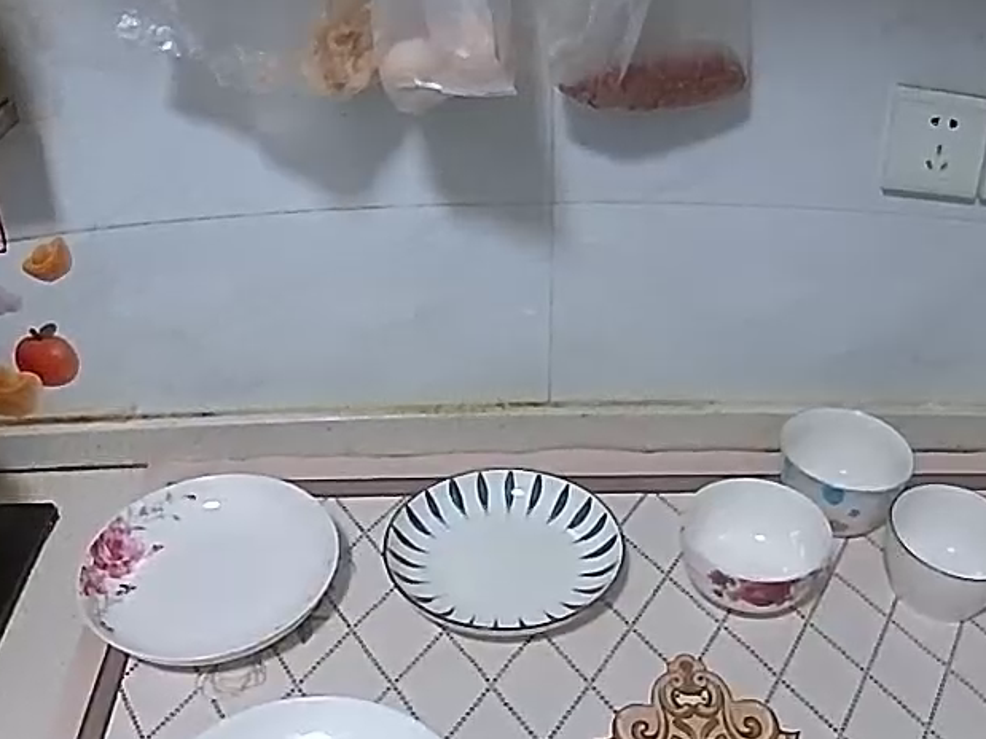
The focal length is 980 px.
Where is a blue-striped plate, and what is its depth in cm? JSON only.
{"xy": [502, 551], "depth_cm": 78.2}
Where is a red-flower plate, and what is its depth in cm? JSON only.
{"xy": [209, 567], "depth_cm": 78.3}
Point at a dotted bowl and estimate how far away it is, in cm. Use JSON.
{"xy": [843, 469], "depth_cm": 77.0}
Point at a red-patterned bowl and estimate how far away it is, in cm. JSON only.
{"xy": [757, 542], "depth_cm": 72.7}
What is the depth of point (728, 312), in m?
0.791
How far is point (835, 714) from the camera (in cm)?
63.7
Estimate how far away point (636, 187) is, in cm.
71.8
